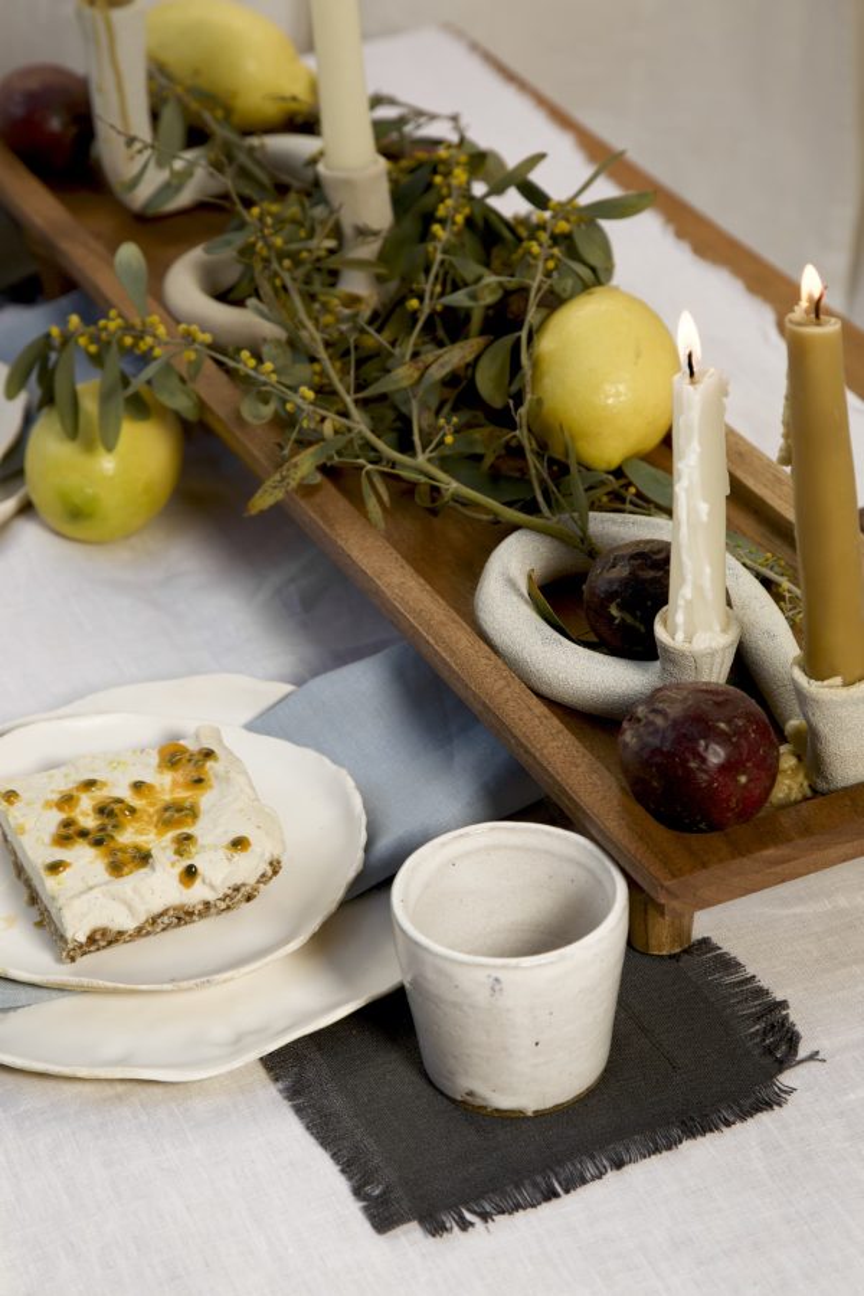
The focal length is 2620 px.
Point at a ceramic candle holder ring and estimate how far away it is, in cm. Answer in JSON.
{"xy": [606, 671], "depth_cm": 96.6}
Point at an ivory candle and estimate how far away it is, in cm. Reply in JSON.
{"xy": [699, 496], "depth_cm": 88.4}
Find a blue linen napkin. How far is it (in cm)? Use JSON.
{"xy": [403, 753], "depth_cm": 103.8}
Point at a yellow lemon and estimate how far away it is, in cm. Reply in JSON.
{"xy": [604, 378], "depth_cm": 109.1}
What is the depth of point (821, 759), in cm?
91.6
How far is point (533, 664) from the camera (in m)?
0.98
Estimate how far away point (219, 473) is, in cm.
129.9
